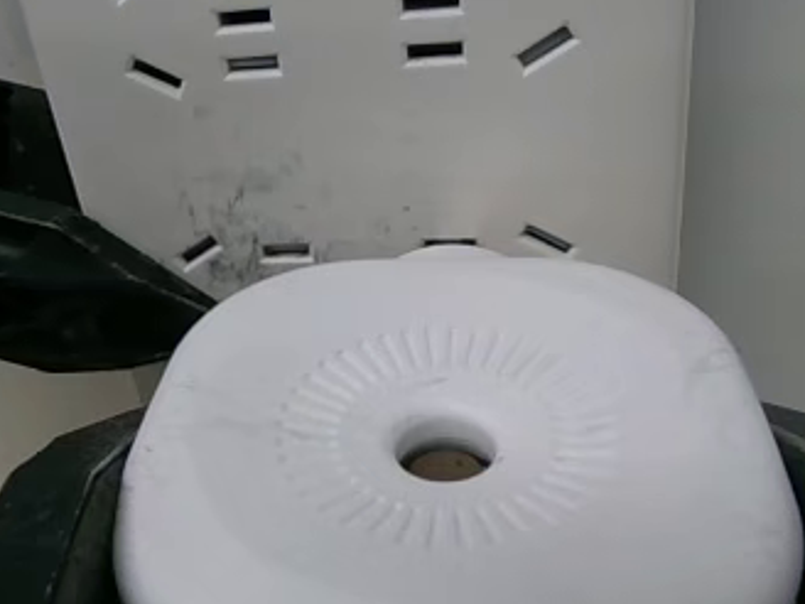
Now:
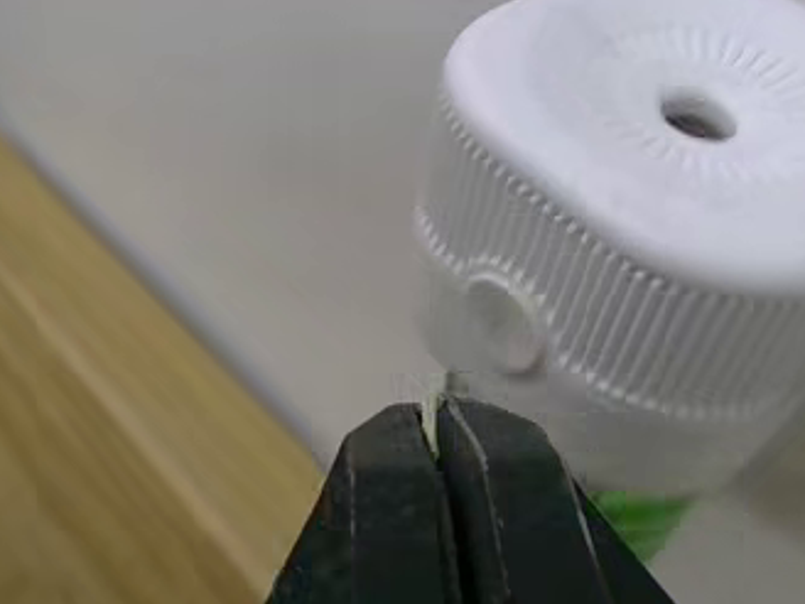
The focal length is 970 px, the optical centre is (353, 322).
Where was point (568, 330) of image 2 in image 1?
moved
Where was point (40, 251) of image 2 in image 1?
out of view
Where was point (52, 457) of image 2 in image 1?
out of view
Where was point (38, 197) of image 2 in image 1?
out of view
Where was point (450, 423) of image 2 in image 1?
on the gripper
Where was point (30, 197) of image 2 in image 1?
out of view
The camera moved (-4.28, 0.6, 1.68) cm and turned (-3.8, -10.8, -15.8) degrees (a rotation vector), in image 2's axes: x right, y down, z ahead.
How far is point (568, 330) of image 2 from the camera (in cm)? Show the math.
Same point in image 1: it moved, so can't triangulate
Depth ~ 10.7 cm
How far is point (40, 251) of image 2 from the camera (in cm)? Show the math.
Same point in image 1: out of view, so can't triangulate
Depth ~ 49.5 cm
